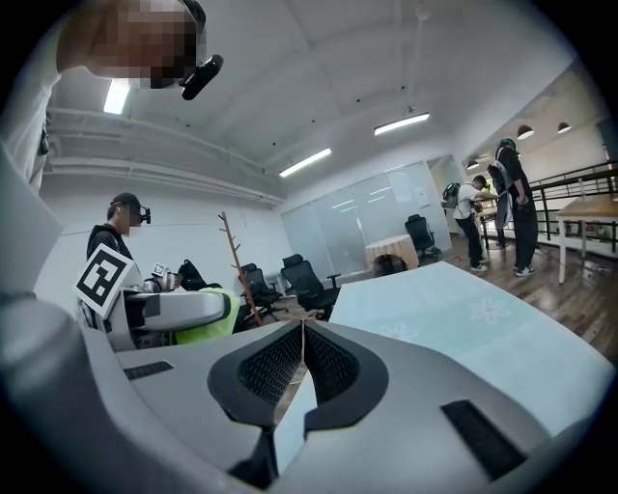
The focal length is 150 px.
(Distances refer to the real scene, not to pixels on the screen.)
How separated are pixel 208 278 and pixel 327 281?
9.633ft

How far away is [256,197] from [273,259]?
1597 millimetres

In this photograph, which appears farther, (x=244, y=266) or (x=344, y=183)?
(x=344, y=183)

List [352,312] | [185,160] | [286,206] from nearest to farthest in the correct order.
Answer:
[352,312] < [185,160] < [286,206]

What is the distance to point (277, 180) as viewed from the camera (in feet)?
13.502

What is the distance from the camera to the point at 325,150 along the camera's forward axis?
98.55 inches

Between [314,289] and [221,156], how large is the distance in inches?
120.12

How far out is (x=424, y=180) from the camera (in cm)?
284.3

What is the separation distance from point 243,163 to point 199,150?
1088 mm

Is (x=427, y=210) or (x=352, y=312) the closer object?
(x=352, y=312)

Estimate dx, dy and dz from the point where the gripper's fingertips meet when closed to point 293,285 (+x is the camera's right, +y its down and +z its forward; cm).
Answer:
(-18.8, 48.1, 187.4)

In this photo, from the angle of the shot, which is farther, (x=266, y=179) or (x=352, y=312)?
(x=266, y=179)

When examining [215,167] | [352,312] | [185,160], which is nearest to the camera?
[352,312]

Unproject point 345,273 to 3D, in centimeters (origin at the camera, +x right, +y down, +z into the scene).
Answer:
(102.3, 71.9, 380.2)

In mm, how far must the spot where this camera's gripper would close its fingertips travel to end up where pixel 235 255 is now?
1414

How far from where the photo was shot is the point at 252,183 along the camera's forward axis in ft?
11.461

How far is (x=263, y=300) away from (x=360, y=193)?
10.956 ft

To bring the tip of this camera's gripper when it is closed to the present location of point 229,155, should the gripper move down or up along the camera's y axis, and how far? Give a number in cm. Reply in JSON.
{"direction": "up", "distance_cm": 197.3}

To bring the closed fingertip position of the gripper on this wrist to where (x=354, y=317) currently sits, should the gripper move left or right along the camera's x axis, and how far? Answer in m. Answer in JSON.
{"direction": "right", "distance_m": 0.231}

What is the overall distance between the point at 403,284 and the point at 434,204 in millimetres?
3486

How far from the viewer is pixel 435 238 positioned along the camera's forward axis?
2875mm

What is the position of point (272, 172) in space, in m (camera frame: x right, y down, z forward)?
(-0.756, -1.650, 2.962)

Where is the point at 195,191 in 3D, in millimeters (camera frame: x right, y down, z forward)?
(-2124, -1056, 2280)

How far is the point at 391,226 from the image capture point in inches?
129.19

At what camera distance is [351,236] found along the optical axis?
367.7 cm

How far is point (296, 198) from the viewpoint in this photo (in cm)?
412.7

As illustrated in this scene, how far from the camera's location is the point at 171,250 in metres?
1.713
